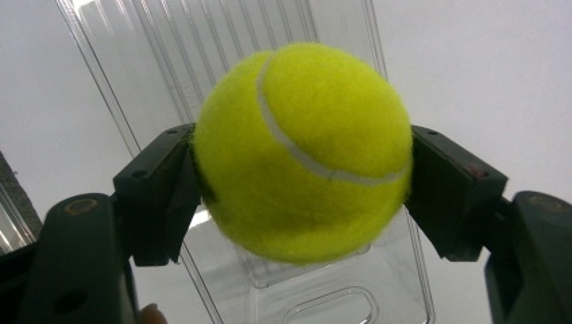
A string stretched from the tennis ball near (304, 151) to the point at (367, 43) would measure 0.147 m.
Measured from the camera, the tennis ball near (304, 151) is 0.081 m away.
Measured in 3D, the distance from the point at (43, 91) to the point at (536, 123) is 0.343 m.
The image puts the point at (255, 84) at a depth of 0.088 m.
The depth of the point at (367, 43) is 0.196 m.
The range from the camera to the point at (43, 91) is 0.169 m.
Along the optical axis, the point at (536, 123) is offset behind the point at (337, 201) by 0.145 m.
